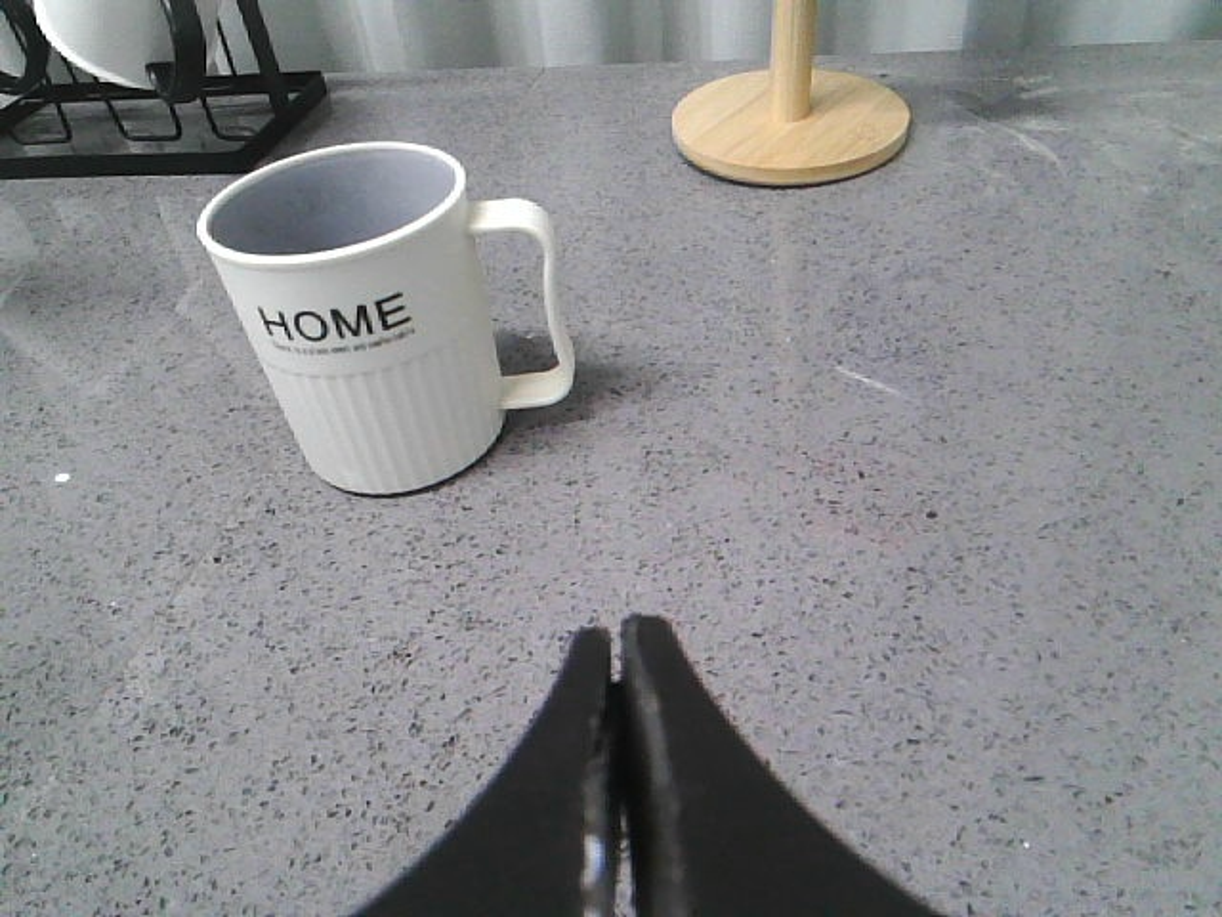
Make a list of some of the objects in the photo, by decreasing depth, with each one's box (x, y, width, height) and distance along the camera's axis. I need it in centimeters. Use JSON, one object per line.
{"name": "black dish rack", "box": [0, 0, 327, 178], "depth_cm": 63.8}
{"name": "wooden paper towel holder", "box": [672, 0, 239, 185], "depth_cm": 50.9}
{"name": "white mug", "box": [197, 141, 378, 354], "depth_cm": 27.2}

